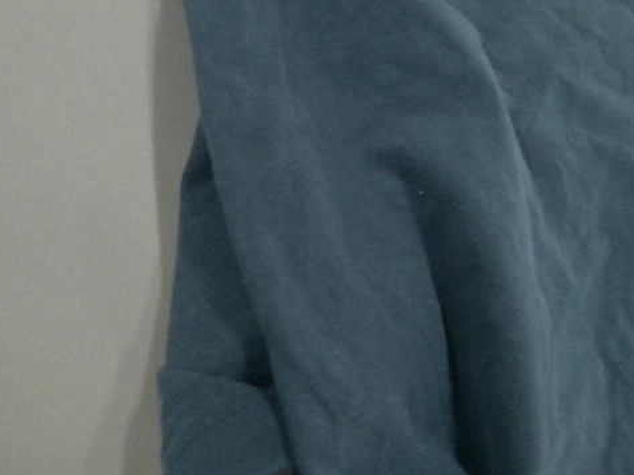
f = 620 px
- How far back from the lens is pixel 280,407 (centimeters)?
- roughly 16.1 cm
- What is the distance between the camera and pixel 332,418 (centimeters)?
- roughly 16.2 cm
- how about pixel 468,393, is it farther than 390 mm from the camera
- no
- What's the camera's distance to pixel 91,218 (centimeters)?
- roughly 19.2 cm
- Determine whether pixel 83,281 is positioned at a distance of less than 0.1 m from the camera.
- no
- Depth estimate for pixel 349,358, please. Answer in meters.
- roughly 0.169 m
